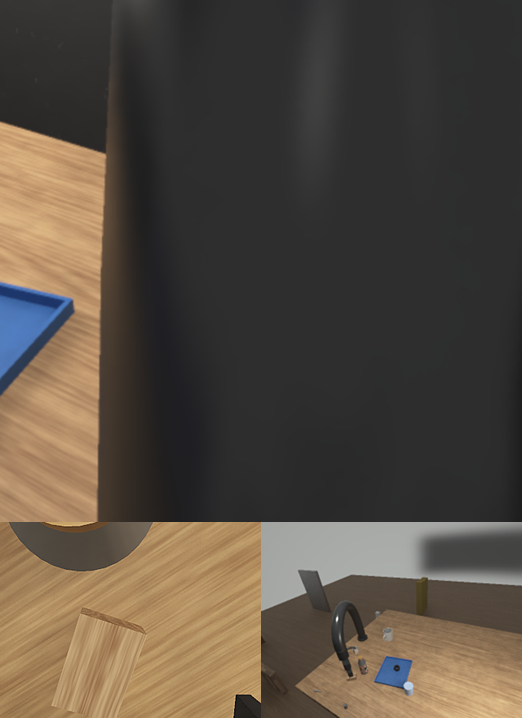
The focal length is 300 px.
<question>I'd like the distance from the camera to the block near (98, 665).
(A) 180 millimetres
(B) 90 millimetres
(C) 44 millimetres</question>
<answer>A</answer>
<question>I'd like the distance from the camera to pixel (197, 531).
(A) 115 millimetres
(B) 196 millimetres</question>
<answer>B</answer>
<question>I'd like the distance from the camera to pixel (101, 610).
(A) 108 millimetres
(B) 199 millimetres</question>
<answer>B</answer>
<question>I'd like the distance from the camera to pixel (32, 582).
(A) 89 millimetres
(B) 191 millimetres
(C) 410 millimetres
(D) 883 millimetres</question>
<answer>B</answer>
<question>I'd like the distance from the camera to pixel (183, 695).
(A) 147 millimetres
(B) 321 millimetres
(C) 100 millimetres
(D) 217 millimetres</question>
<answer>D</answer>
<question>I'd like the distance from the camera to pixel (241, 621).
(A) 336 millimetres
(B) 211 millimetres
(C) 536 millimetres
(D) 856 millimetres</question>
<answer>B</answer>
